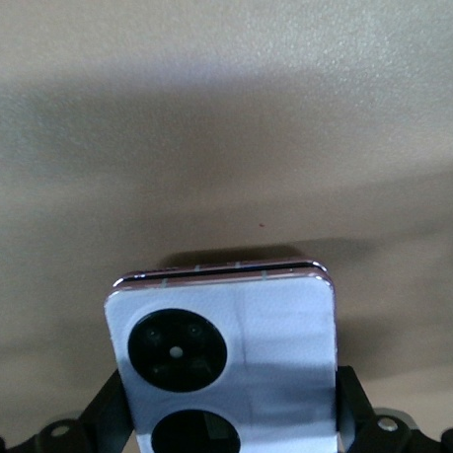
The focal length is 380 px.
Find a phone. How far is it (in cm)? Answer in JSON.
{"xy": [224, 355], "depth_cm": 13.0}
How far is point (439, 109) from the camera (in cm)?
13.0
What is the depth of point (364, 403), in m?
0.122
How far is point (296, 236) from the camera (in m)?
0.146
